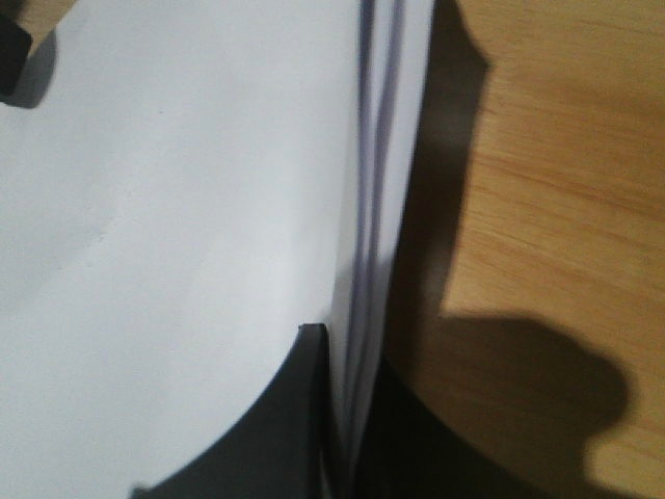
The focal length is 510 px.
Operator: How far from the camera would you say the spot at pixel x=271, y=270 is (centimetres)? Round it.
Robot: Maybe 18 centimetres.
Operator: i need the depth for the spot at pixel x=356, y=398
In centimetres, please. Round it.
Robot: It's roughly 9 centimetres from the lens.
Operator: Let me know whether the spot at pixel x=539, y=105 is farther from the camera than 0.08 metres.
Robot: Yes
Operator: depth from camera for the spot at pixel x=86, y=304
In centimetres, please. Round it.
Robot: It's 18 centimetres away.
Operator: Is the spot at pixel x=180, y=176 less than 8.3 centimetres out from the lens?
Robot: No
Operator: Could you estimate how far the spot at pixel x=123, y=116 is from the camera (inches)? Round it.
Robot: It's about 8 inches away.
